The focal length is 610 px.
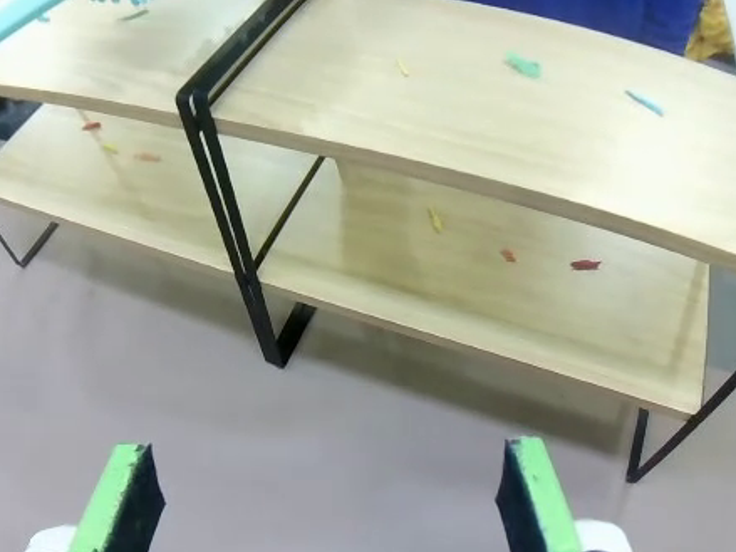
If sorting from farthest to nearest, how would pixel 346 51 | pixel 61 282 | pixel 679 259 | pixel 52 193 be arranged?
1. pixel 61 282
2. pixel 52 193
3. pixel 679 259
4. pixel 346 51

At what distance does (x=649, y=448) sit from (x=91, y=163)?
2.259 ft

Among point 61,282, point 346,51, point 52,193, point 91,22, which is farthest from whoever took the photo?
point 61,282

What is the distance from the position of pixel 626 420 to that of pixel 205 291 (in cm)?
50.9

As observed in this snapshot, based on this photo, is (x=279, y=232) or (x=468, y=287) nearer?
(x=468, y=287)

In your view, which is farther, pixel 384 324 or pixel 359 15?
pixel 384 324

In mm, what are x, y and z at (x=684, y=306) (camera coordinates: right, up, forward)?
(286, -25, 493)

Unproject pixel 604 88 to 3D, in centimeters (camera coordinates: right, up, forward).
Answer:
(16.7, 13.1, 38.8)

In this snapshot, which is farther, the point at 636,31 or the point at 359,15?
the point at 636,31

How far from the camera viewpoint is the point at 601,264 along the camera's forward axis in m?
0.521

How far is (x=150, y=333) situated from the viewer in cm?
68.0

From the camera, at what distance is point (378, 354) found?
657mm

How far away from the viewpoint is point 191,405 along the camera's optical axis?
627 millimetres

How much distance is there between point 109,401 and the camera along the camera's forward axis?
630mm

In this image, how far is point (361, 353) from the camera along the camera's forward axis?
0.659 metres

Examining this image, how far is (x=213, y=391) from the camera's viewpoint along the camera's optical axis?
25.02 inches

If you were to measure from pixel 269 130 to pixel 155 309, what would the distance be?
40.9 centimetres

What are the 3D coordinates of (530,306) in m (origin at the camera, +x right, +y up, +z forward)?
(0.137, -0.025, 0.497)

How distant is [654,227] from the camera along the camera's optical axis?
0.317m

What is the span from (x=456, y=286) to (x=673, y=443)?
240 mm

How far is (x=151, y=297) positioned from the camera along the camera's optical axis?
712 mm

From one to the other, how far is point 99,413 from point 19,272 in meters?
0.273

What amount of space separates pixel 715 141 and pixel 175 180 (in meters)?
0.502
